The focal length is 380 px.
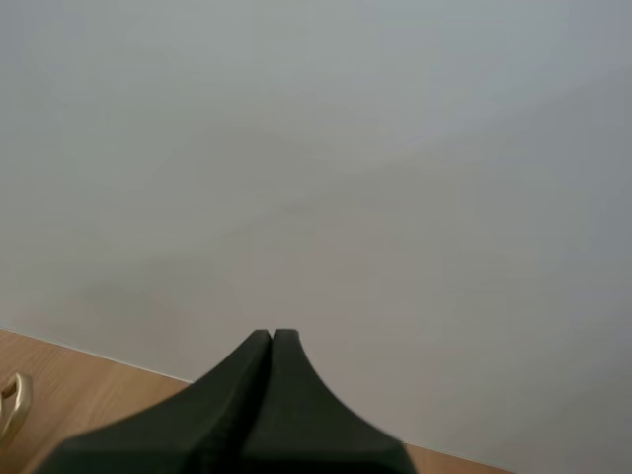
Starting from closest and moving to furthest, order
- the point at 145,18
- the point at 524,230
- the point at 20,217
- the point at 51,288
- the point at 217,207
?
the point at 145,18 < the point at 524,230 < the point at 217,207 < the point at 20,217 < the point at 51,288

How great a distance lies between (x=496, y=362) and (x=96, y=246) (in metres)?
0.430

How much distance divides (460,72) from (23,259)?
1.580ft

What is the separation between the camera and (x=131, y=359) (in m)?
0.475

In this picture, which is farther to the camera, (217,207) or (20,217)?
(20,217)

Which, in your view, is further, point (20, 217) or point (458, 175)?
point (20, 217)

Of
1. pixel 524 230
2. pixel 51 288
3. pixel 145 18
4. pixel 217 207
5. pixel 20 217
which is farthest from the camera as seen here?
pixel 51 288

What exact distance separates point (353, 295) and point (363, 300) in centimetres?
1.2

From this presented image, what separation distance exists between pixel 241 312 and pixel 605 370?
367 mm

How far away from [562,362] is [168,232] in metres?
0.408

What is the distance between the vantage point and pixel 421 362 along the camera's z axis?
1.312 ft

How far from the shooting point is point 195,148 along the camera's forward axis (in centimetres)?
32.9

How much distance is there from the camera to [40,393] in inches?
16.50

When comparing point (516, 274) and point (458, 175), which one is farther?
point (516, 274)

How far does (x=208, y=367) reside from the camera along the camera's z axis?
0.456 metres

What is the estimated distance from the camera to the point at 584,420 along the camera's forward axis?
401 mm

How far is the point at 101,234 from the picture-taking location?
39.1 centimetres

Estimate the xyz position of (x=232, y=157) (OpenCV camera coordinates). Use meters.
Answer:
(-0.074, -0.072, 0.328)

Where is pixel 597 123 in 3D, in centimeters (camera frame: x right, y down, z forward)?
(20.1, -8.4, 27.2)

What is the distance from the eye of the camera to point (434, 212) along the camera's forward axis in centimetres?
32.2

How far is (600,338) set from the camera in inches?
13.91

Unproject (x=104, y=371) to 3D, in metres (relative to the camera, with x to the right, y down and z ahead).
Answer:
(-0.259, 0.158, 0.459)

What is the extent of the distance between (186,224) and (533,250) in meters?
0.315
